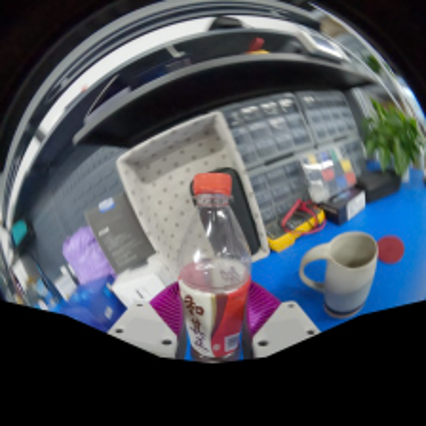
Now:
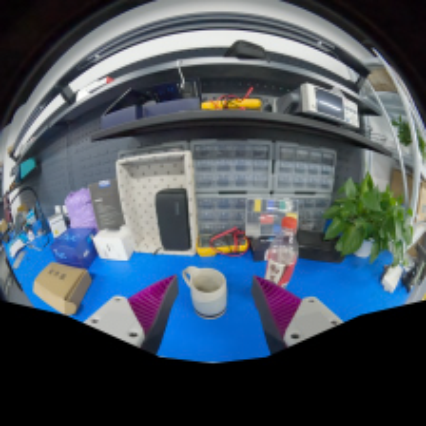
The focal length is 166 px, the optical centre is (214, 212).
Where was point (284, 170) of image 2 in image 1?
[315, 119]
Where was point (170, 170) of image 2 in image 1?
[195, 153]
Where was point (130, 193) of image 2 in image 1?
[147, 204]
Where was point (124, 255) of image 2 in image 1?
hidden
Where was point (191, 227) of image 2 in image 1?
[256, 213]
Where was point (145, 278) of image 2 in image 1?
hidden
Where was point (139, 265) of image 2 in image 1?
hidden
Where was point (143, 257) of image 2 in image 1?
hidden
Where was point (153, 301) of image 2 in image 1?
on the gripper
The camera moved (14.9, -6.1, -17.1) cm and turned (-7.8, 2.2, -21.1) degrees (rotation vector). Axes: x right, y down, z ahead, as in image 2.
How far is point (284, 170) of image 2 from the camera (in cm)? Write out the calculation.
In image 1: (315, 119)
Lens distortion: too large to triangulate
Estimated depth ≈ 53.3 cm
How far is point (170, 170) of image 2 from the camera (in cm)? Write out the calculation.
In image 1: (195, 153)
Lens distortion: small
Without the rotation = (195, 153) rotated by (7.8, -2.2, 21.1) degrees = (216, 122)
Parallax in y = 122 - 170 = -48 px
Pixels from centre = 122 - 212 = -90 px
Depth = (focal length × move down - pixels from centre × move ahead) / parallax = (166 × (-6.1) - (-90) × (-17.1)) / (-48) = (-1012.6 - 1539) / (-48) = -2551.6 / (-48) = 53.2 cm
